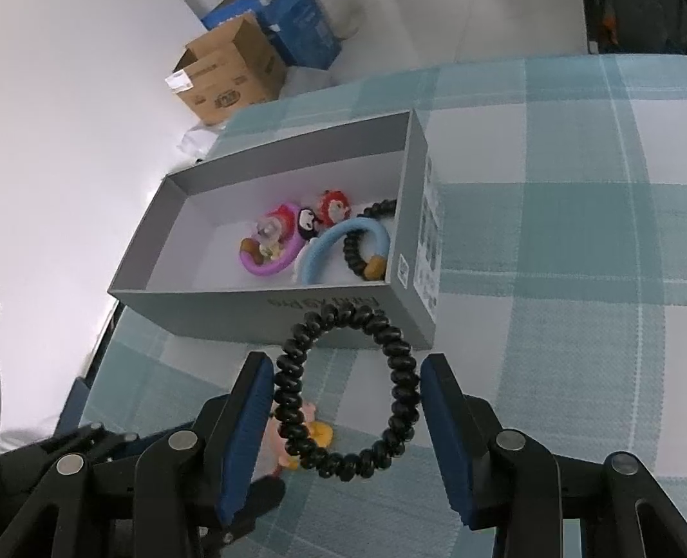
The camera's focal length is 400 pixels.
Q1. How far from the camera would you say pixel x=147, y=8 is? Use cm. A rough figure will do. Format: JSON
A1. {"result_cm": 86}

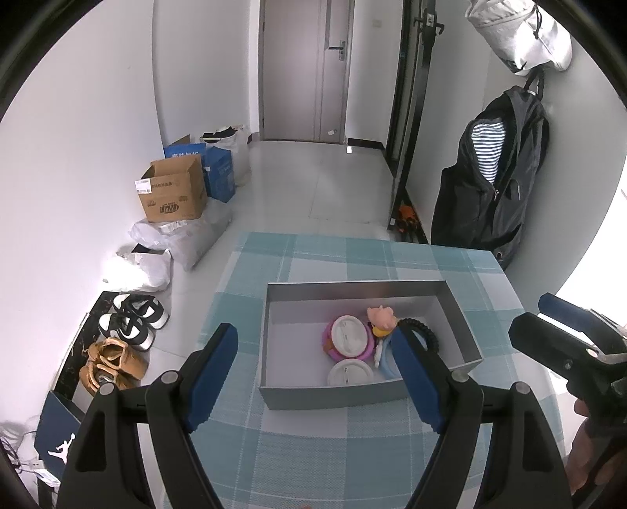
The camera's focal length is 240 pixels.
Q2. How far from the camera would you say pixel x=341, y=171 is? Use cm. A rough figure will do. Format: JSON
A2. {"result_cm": 164}

